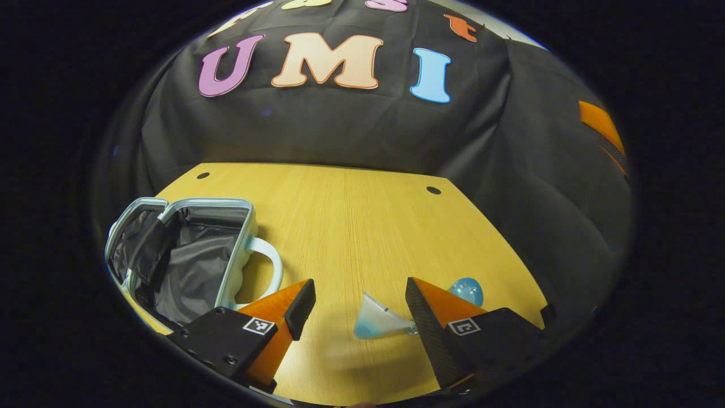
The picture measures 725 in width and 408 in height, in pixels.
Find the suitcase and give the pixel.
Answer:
[186, 249]

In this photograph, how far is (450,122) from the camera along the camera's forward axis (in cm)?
56.1

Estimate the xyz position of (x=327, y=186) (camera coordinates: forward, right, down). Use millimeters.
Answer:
(519, -101, -66)

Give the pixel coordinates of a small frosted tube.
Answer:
[376,324]

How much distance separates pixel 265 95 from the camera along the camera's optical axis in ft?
1.400

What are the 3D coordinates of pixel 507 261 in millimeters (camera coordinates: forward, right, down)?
(323, 359, 154)

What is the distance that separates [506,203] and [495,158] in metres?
0.232

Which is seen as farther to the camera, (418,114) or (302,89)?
(418,114)

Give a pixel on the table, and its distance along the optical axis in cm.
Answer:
(362, 215), 42.0 cm

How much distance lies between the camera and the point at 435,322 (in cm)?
7.3

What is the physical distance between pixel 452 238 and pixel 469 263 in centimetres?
8.3

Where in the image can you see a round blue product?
(468, 289)

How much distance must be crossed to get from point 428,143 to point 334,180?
0.386 m

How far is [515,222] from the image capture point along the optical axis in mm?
605

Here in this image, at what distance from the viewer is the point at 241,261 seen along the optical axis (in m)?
0.213

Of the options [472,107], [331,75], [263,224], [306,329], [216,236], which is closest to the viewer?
[306,329]

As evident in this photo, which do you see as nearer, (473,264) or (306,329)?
(306,329)

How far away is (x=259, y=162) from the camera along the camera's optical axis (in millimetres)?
609

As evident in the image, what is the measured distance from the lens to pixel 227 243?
0.840 ft

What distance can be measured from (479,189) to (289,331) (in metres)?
0.921

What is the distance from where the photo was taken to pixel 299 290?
4.47 inches
